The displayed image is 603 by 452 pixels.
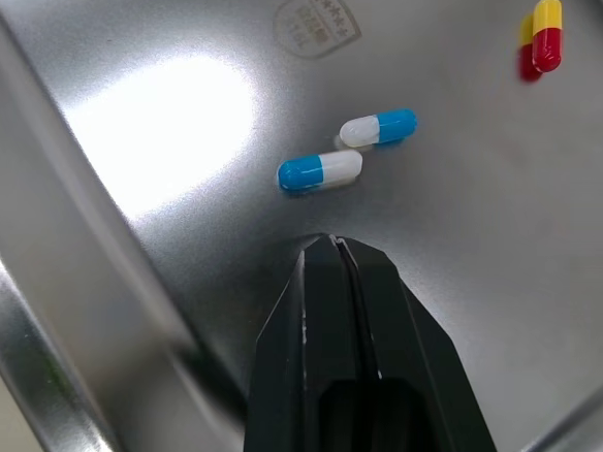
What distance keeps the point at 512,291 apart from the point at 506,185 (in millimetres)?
31

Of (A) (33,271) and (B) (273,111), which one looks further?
(B) (273,111)

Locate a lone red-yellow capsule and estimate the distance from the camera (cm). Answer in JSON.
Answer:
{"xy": [546, 34], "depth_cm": 11.7}

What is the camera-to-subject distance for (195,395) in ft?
0.29

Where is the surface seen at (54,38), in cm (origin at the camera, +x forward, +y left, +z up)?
(10.3, 6.5, 4.9)

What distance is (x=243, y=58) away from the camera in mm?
112

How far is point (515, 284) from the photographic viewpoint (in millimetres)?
112

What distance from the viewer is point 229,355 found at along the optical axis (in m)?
0.09

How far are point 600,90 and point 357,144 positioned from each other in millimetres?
86

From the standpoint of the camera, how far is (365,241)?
108 millimetres

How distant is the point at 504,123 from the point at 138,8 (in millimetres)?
111

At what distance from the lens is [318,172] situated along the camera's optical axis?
0.340ft

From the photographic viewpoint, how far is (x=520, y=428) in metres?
0.11

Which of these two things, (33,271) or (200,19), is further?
(200,19)

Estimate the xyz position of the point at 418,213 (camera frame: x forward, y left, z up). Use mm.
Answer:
(111, -32, 4)

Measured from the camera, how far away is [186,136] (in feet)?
0.34
